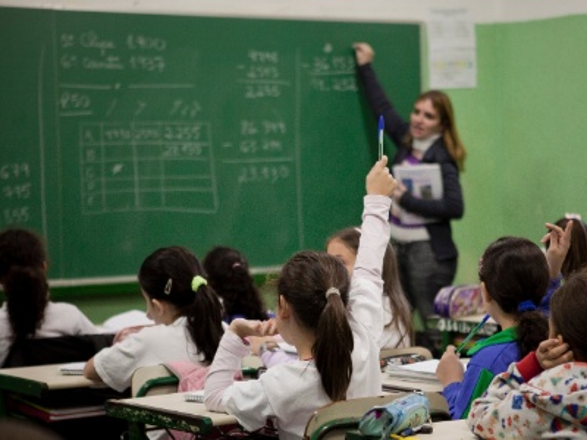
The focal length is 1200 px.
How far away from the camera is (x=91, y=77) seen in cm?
599

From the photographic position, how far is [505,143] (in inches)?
288

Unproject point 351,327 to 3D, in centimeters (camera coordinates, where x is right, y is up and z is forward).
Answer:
(15, -28, 309)

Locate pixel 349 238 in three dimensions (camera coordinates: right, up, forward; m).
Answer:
(0.22, -0.07, 4.58)

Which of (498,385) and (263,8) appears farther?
(263,8)

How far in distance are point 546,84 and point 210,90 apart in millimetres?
2065

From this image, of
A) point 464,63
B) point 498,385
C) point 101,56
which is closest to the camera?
point 498,385

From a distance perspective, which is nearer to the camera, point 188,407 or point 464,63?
point 188,407

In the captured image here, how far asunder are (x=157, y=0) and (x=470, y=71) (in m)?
2.02

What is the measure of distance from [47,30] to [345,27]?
5.72 feet

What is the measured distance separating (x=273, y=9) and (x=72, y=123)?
132 centimetres

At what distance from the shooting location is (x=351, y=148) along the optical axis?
6.80m

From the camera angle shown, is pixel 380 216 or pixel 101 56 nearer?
pixel 380 216

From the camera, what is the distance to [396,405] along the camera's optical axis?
256 cm

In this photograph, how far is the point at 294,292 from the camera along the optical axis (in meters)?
3.01

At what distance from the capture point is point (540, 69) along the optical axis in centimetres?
708

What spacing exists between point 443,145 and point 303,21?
3.40ft

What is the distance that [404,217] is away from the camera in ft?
21.7

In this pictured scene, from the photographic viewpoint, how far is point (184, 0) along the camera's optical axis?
6271mm

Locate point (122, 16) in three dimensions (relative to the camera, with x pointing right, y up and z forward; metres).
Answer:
(-0.86, 1.02, 6.07)

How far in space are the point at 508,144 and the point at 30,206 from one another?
2996 mm

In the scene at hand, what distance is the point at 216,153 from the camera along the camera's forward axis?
6370 mm

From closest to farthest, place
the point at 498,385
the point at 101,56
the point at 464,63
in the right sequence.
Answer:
the point at 498,385 < the point at 101,56 < the point at 464,63
